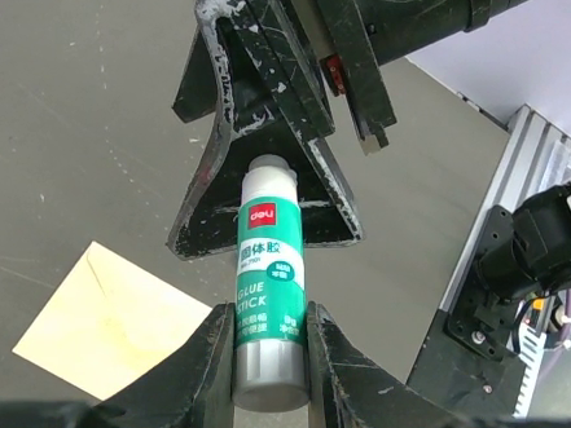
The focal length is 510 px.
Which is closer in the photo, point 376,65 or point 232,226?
point 376,65

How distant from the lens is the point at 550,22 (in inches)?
26.43

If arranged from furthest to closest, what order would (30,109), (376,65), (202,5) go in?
(30,109)
(376,65)
(202,5)

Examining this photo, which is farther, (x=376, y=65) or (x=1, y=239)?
(x=1, y=239)

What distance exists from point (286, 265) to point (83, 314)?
0.32m

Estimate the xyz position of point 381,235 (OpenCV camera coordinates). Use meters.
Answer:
(0.105, 0.025, 0.559)

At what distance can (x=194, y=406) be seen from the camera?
74 millimetres

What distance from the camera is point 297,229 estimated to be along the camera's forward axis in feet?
0.52

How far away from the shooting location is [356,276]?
0.52 m

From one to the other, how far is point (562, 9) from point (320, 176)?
646mm

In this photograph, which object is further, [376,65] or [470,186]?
[470,186]

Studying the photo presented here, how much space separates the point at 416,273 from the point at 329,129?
0.44m

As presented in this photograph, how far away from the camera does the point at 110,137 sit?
1.628 ft

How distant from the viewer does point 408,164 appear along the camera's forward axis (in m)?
0.63

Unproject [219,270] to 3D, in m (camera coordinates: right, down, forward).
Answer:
(-0.062, 0.054, 0.469)

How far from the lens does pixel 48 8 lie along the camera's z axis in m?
0.55

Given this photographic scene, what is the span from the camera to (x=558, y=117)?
2.479ft

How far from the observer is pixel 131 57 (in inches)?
21.76

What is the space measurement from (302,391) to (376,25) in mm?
116

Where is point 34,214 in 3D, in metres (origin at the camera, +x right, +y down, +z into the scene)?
(-0.218, 0.000, 0.432)

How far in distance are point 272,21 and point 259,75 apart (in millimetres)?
22

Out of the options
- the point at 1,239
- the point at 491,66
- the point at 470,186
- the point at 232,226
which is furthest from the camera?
the point at 491,66

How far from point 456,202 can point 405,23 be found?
19.34 inches
